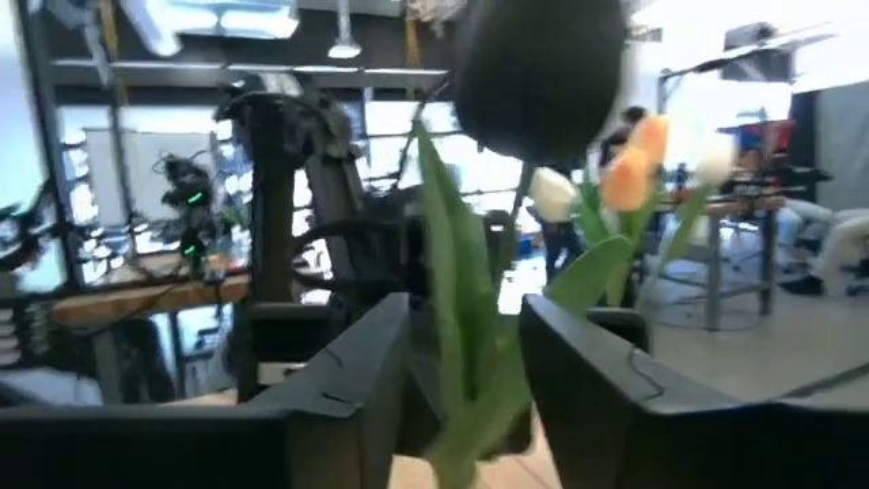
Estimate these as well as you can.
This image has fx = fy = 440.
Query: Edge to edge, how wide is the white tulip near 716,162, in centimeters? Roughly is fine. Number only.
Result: 3
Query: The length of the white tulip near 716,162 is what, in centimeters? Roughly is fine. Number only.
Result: 5
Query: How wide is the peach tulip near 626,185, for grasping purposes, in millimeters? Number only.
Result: 32
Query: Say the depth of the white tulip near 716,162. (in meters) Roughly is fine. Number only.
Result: 0.38
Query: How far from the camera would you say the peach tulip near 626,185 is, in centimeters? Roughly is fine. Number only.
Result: 31
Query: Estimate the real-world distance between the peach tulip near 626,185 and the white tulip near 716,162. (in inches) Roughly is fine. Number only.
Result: 5
